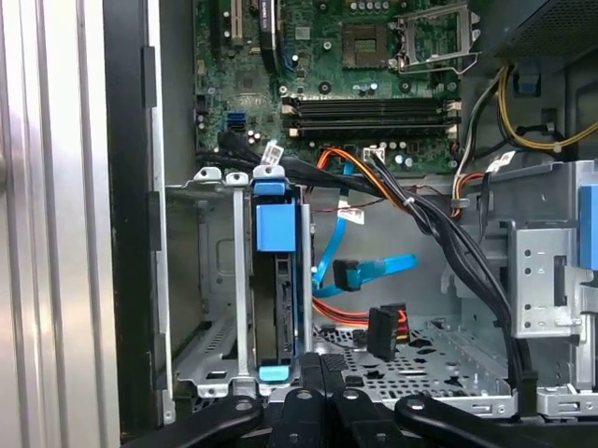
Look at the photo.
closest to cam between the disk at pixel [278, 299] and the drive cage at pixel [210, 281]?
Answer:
disk
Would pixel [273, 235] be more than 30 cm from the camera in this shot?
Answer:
No
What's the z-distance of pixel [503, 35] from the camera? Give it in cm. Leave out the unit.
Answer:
28.1
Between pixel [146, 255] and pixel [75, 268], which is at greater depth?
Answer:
pixel [75, 268]
